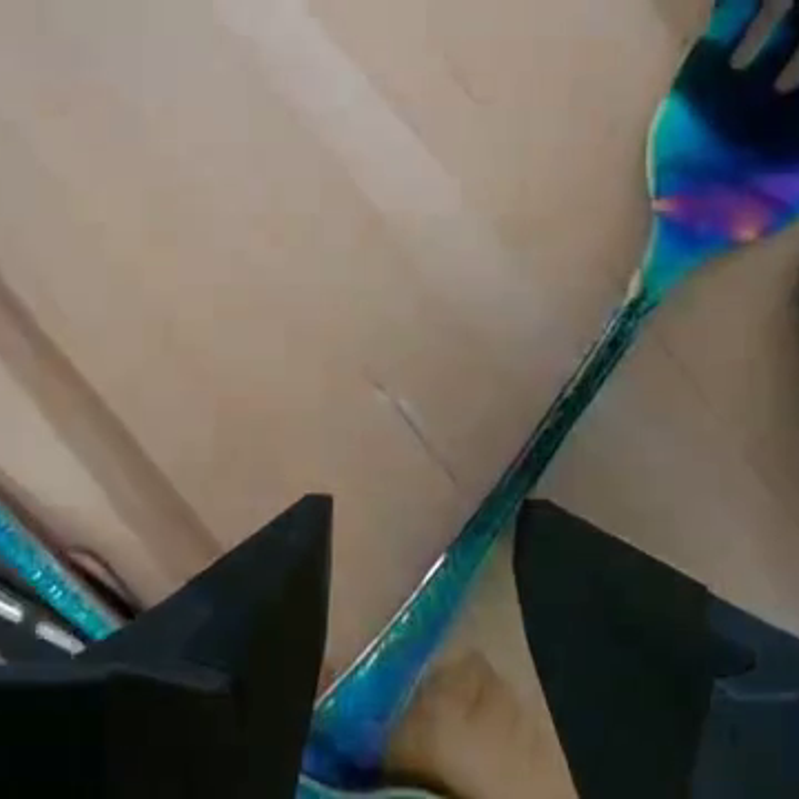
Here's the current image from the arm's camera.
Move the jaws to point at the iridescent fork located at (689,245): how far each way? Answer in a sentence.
Shift 1.3 in to the right and 1.7 in up.
